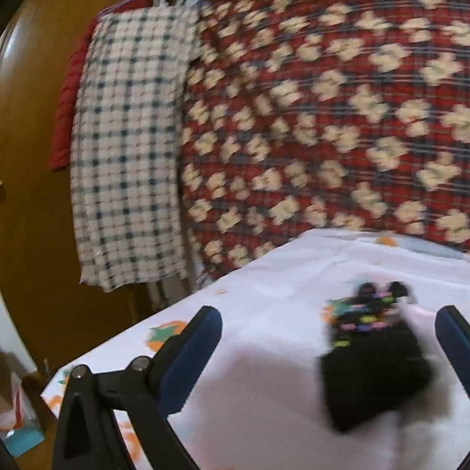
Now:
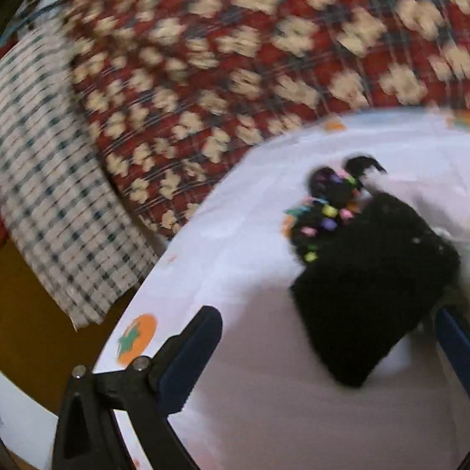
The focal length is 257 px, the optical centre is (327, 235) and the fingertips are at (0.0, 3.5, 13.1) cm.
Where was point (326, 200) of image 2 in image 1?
[365, 309]
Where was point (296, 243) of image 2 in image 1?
[332, 329]
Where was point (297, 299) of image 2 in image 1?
[322, 367]
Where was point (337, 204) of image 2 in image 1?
[372, 315]
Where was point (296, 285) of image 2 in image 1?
[324, 358]
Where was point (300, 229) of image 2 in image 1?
[342, 323]
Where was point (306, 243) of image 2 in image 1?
[340, 333]
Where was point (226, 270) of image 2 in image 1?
[268, 324]
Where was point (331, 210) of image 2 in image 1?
[367, 319]
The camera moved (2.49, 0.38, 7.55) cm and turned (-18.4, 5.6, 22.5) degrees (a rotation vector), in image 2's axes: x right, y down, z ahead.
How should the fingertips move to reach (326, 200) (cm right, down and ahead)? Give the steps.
In image 1: (365, 309)
Lens distortion: too large to triangulate
Estimated depth ≈ 19.6 cm
Right of the camera = (x - centre x) * depth / focal length = (326 - 327) * 19.6 / 257 = -0.1 cm
Down from the camera = (y - centre y) * depth / focal length = (200 - 235) * 19.6 / 257 = -2.7 cm
Offset = (right, down, depth) - fingertips = (-0.1, -2.7, 19.6) - (0.0, 3.5, 13.1) = (-0.1, -6.2, 6.5) cm
Is that point where the fingertips would close? no
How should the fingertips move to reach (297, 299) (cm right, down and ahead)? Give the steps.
In image 1: (322, 367)
Lens distortion: too large to triangulate
Estimated depth ≈ 16.0 cm
Right of the camera = (x - centre x) * depth / focal length = (297 - 327) * 16.0 / 257 = -1.9 cm
Down from the camera = (y - centre y) * depth / focal length = (299 - 235) * 16.0 / 257 = 4.0 cm
Offset = (right, down, depth) - fingertips = (-1.9, 4.0, 16.0) - (0.0, 3.5, 13.1) = (-1.9, 0.5, 2.9) cm
Is that point where the fingertips would close? no
